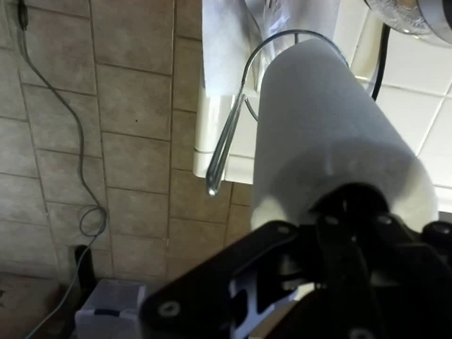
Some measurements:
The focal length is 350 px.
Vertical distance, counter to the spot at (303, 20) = 1.8 centimeters.
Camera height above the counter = 48.6 centimeters.
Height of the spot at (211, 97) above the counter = 0.0 centimeters.
